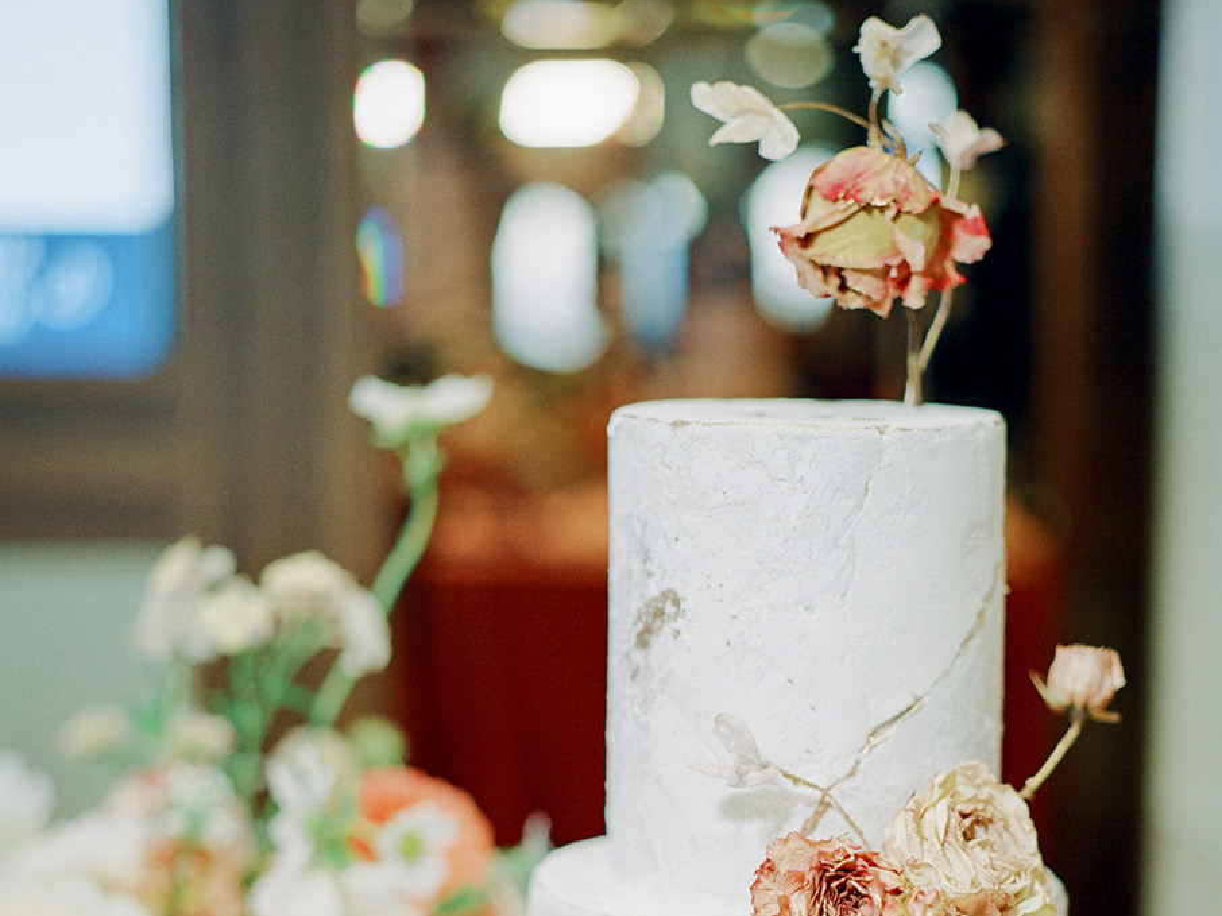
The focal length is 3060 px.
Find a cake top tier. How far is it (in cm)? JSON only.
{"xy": [796, 622], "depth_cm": 100.6}
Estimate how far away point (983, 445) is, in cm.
101.8
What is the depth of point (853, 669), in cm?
100.9
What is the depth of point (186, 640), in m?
1.321
